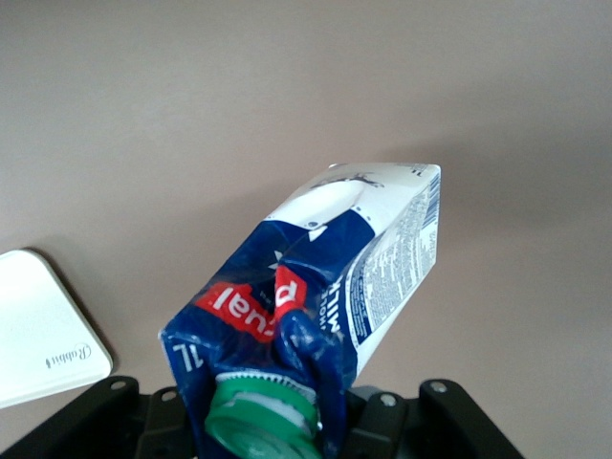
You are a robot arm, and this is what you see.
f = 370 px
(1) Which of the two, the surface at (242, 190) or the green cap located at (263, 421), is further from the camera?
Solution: the surface at (242, 190)
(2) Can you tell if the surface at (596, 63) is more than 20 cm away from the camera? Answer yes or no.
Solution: yes
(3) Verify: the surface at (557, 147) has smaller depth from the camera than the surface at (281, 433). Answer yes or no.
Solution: no
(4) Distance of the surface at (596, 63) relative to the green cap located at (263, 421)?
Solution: roughly 42.7 cm
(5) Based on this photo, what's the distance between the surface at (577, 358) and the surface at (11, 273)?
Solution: roughly 74.5 cm
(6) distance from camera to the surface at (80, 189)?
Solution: roughly 44.3 cm
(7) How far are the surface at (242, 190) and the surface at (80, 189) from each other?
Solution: roughly 20.1 cm
